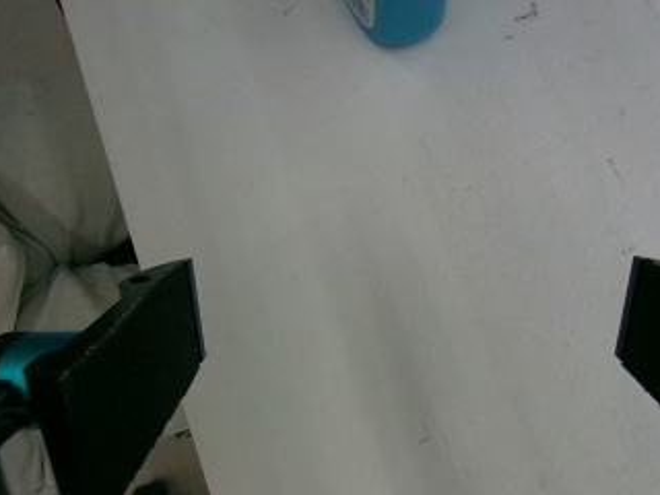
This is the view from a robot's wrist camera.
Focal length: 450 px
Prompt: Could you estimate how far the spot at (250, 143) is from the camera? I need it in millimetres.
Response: 241 millimetres.

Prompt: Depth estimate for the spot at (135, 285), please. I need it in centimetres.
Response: 8.4 centimetres.

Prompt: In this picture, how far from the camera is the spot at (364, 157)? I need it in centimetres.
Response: 23.1 centimetres.

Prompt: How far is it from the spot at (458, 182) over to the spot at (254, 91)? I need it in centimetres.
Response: 12.1 centimetres.

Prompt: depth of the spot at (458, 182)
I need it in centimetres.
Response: 22.1 centimetres.

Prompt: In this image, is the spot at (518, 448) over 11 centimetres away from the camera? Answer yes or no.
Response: Yes.

